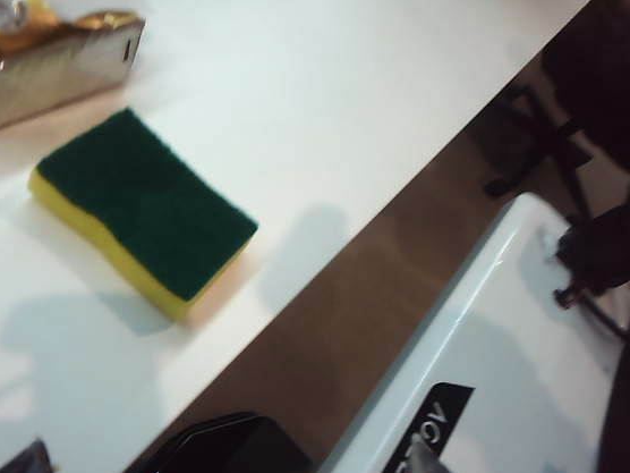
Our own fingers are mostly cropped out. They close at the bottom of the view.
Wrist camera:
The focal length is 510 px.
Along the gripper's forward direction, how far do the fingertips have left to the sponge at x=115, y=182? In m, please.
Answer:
0.190 m.
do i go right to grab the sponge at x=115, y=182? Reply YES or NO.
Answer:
NO.
